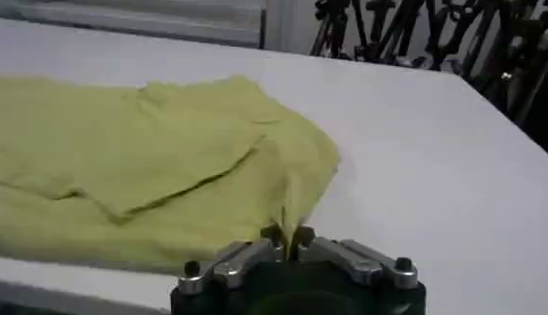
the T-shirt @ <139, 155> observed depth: 0.314 metres
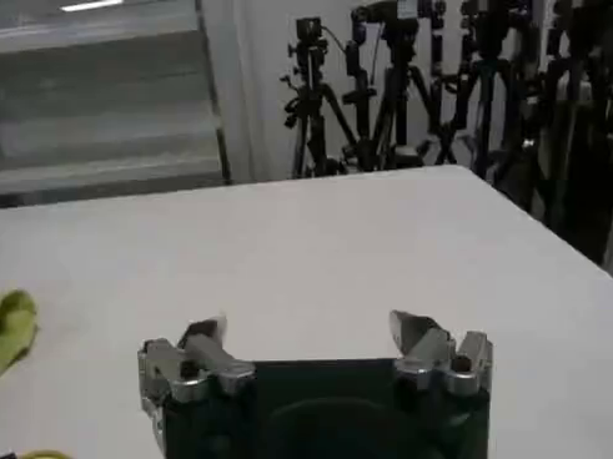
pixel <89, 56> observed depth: 1.381 metres
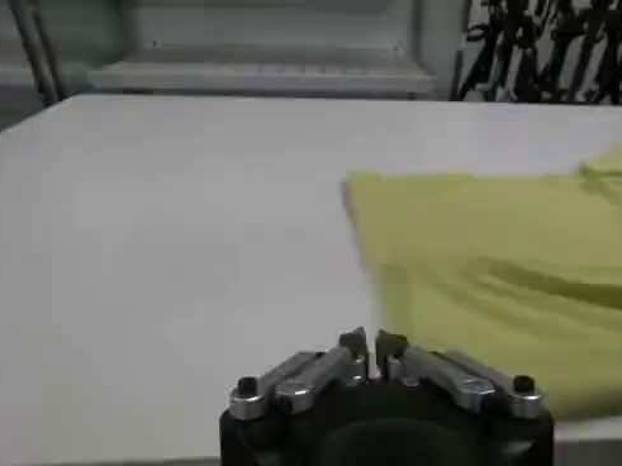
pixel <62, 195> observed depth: 0.405 metres
